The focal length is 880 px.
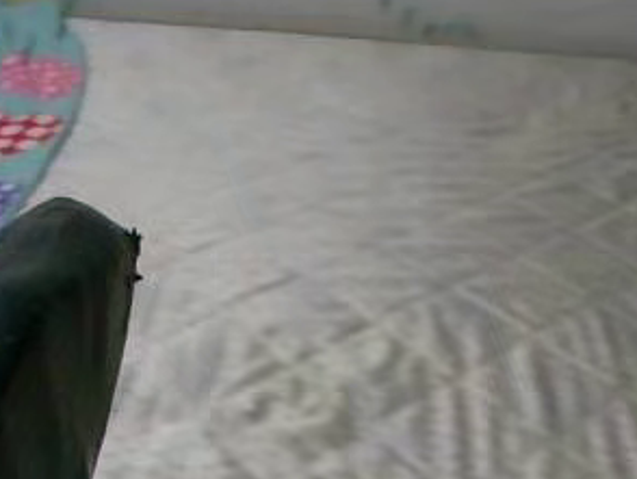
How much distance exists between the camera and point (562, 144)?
3.533 ft

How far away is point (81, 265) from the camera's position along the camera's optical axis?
0.083 metres

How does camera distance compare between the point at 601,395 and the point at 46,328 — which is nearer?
the point at 46,328

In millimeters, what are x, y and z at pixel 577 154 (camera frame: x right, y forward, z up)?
(311, 1050, 102)

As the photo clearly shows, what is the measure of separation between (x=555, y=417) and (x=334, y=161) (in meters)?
0.439

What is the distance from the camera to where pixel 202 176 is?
0.973 meters

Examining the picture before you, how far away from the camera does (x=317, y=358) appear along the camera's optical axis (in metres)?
0.723

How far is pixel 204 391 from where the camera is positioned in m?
0.687

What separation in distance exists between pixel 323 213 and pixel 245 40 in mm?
506

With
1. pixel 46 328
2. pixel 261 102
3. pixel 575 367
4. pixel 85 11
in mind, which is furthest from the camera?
pixel 85 11

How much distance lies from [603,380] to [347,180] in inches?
14.75

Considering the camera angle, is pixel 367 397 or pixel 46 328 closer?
pixel 46 328

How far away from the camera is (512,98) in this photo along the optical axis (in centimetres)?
118.8

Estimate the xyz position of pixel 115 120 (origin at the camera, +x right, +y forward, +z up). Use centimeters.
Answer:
(-24.6, 108.0, 14.5)

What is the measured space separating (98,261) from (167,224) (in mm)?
814

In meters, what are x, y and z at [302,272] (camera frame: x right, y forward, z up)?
(-0.015, 0.826, -0.030)

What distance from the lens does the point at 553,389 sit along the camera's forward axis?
0.702 m

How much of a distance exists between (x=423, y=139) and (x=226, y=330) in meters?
0.426

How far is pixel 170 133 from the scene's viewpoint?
1057mm

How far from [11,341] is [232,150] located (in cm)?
96.4

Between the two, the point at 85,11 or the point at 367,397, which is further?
the point at 85,11

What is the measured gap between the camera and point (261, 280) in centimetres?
81.1

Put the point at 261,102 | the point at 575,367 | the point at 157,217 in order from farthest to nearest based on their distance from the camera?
1. the point at 261,102
2. the point at 157,217
3. the point at 575,367
